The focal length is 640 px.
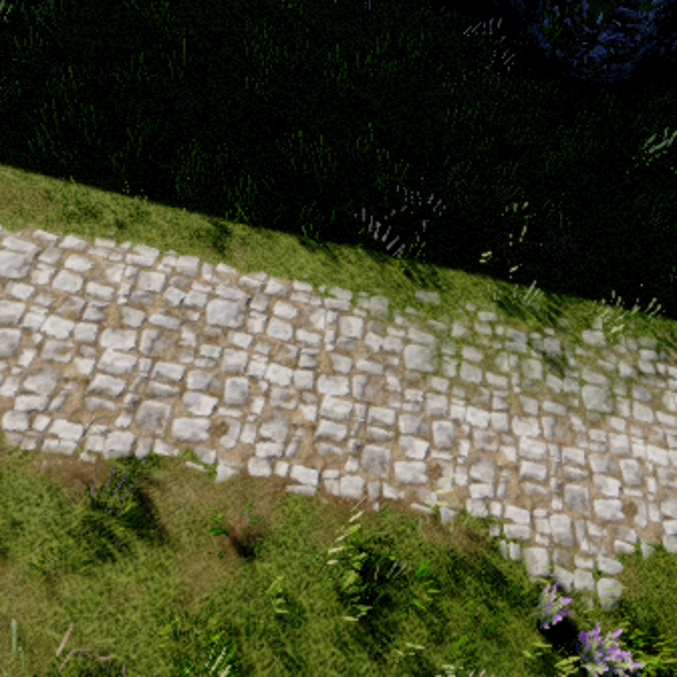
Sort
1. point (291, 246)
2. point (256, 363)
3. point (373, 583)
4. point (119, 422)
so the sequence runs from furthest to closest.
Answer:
point (291, 246), point (256, 363), point (119, 422), point (373, 583)

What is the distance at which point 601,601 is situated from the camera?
25.6 feet

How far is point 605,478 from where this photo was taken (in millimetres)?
8685

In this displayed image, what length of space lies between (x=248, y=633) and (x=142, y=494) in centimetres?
195

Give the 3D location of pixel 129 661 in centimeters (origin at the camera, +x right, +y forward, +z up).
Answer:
(-196, 661, -309)

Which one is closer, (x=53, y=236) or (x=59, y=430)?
(x=59, y=430)

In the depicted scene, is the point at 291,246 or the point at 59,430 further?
the point at 291,246

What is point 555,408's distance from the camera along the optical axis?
9.14m

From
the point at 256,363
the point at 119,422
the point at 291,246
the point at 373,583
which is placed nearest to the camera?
the point at 373,583

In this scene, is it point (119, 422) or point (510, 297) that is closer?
point (119, 422)

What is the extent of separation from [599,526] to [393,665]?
3253 mm

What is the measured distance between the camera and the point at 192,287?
910 centimetres

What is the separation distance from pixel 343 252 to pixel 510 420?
354cm

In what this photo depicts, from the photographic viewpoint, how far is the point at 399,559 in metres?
7.70

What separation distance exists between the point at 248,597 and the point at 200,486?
137cm

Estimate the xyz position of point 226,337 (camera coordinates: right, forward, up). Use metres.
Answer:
(-1.44, 8.79, 0.03)

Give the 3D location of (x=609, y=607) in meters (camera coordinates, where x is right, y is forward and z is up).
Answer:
(3.36, 7.79, -3.31)

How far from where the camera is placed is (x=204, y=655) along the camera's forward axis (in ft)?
22.1

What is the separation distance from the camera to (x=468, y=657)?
7.10 m

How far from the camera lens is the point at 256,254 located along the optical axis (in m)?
9.64

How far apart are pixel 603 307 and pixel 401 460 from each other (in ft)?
14.9

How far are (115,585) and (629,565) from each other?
6.13m

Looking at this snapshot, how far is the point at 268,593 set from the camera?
7.22 metres
